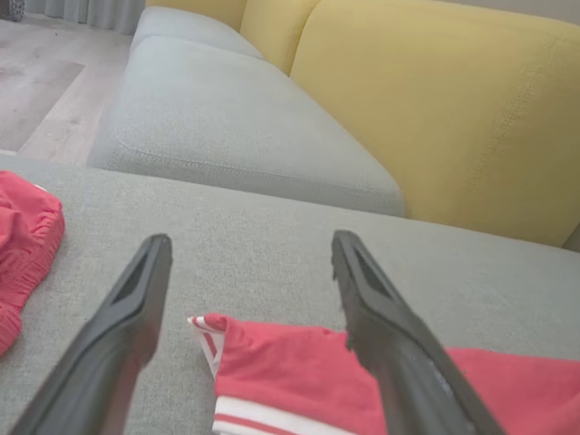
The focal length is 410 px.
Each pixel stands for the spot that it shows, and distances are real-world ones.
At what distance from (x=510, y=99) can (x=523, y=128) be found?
50 millimetres

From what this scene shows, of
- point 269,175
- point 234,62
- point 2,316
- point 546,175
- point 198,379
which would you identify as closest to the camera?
point 2,316

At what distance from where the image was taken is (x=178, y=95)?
0.790 m

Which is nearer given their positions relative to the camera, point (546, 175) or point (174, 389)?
point (174, 389)

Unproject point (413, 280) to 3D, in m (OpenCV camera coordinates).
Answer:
(0.115, 0.059, 0.400)

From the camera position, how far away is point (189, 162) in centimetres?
62.1

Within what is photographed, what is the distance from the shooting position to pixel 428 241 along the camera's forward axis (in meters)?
0.503

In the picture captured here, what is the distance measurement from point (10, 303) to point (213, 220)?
19.7cm

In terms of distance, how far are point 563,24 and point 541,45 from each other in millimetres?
84

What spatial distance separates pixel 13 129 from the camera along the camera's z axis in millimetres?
1235

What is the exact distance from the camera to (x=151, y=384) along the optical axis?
0.740 feet

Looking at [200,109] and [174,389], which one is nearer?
[174,389]

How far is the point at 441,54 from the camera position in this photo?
2.702ft

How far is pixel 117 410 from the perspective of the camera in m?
0.065

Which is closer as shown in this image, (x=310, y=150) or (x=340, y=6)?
(x=310, y=150)

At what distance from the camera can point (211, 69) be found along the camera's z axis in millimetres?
1069

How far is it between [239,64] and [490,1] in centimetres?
72.6

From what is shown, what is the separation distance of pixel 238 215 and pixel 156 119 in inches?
13.23

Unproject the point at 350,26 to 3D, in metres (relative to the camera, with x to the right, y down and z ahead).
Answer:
(0.175, -0.556, 1.205)

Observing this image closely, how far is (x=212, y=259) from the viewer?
33.7 cm

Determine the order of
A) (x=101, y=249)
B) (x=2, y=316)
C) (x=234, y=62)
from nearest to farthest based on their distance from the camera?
(x=2, y=316) < (x=101, y=249) < (x=234, y=62)

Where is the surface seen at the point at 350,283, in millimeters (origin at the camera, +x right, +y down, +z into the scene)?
(13, 14, 91)

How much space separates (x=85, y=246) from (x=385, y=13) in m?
1.018
